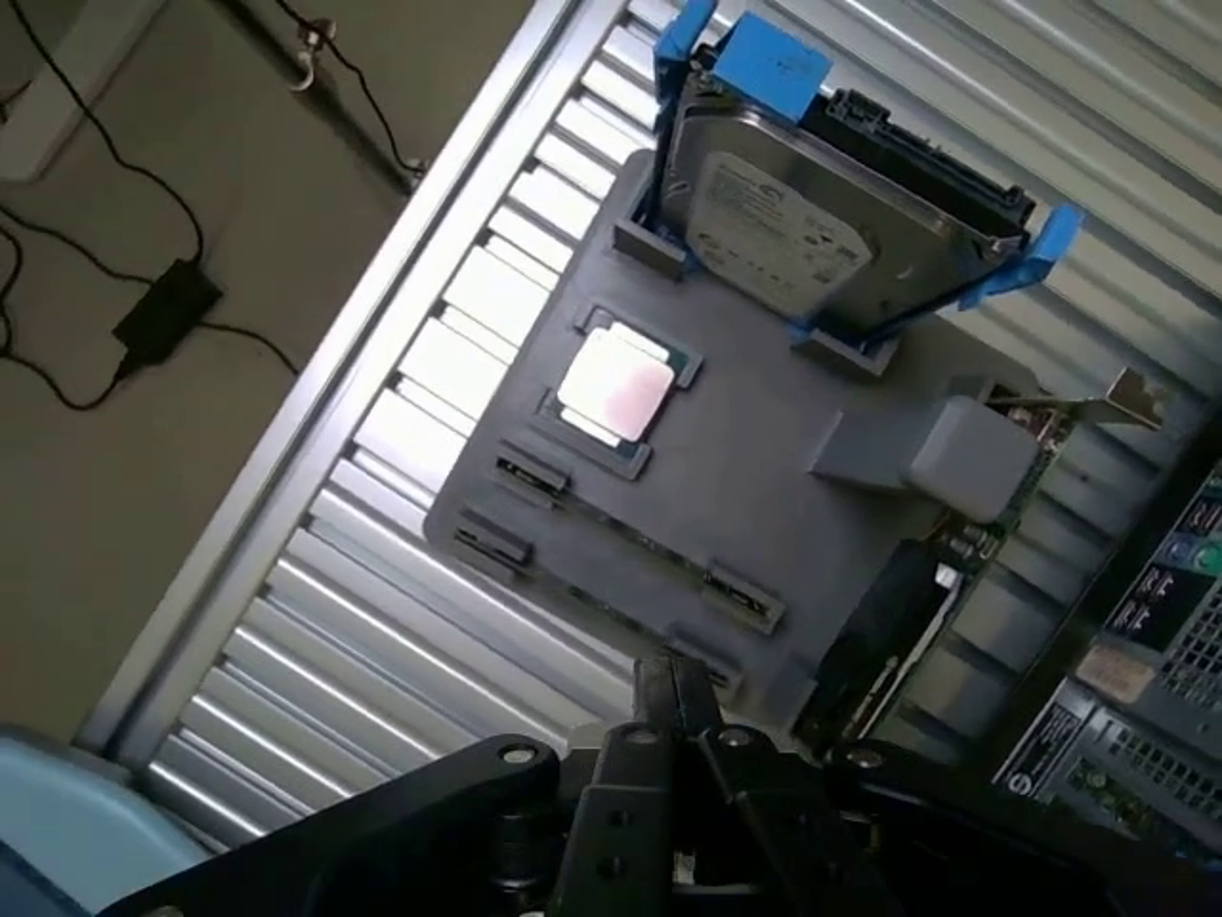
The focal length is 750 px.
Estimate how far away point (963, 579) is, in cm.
27.3
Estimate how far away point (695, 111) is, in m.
0.209
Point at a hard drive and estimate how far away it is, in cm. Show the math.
Position in the image: (833, 214)
Endpoints: (675, 116), (963, 290)
Span in pixels = √((963 - 675)² + (290 - 116)²) = 336 px
Physical span ≈ 10.0 cm
Distance = focal length × physical span / span in pixels = 750 × 10.0 / 336 = 22.3 cm
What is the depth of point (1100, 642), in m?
0.330
